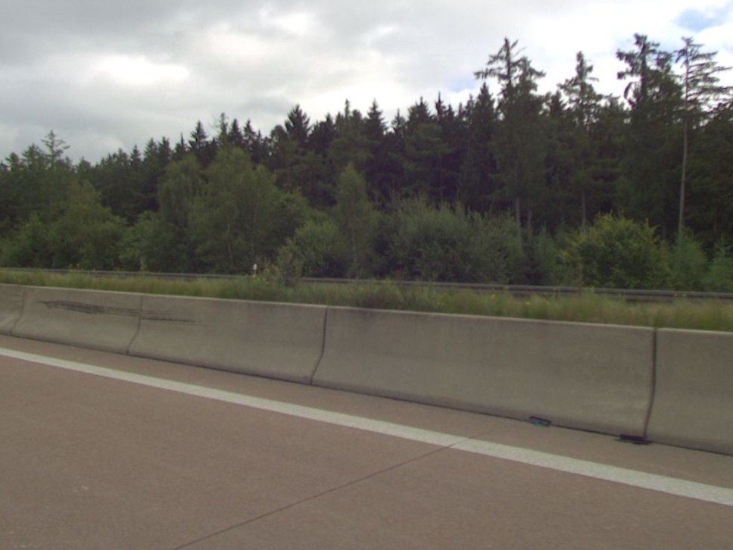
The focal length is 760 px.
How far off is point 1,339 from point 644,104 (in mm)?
75024

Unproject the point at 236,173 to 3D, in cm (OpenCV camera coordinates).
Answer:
(-1113, -842, 6414)

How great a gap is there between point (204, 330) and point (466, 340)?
3768 mm

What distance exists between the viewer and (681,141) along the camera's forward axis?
73.5m

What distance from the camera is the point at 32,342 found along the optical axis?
11712 millimetres

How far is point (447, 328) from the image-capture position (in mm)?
7016

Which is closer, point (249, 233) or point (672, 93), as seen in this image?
point (249, 233)

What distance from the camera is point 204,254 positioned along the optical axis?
64.8 m

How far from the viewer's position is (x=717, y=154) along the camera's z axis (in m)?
75.6

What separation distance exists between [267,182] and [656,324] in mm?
58037

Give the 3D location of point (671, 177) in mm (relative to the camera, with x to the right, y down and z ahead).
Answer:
(29954, -9371, 74472)

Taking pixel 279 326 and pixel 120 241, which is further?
pixel 120 241

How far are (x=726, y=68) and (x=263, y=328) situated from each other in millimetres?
74852

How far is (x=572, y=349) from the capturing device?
20.5ft

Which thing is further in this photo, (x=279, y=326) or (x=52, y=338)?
(x=52, y=338)

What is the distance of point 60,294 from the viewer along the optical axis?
38.7 ft

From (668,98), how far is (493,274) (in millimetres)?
41823

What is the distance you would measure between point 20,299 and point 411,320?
823cm

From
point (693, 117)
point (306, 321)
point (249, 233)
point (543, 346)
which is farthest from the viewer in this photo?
point (693, 117)

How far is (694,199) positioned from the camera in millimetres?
73543

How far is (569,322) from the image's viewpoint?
6.36 metres

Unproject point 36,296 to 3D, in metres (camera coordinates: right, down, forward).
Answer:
(-5.41, 0.34, 12.31)

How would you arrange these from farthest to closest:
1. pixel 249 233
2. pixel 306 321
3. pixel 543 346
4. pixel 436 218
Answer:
1. pixel 249 233
2. pixel 436 218
3. pixel 306 321
4. pixel 543 346
